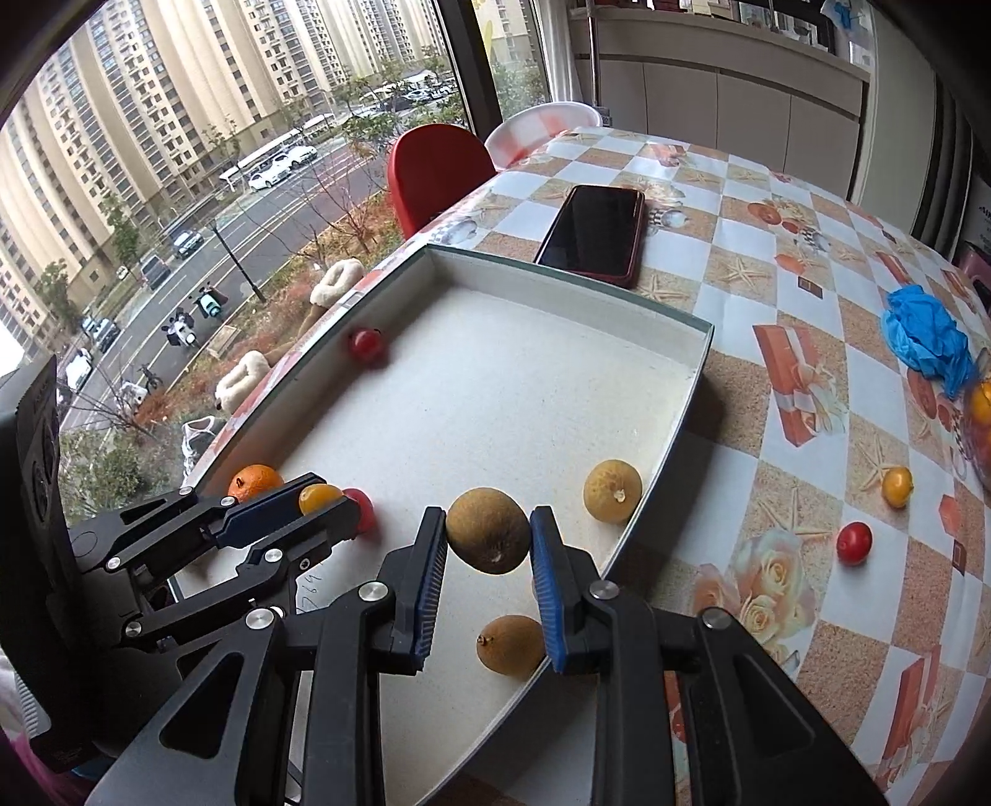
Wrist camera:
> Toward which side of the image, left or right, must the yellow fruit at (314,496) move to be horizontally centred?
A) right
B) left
A
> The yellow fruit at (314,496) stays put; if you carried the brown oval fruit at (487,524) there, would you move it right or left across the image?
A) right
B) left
B
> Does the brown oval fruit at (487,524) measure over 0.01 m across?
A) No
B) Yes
B
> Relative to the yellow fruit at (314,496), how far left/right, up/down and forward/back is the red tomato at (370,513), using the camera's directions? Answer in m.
0.016 m to the right, 0.013 m down, 0.029 m forward
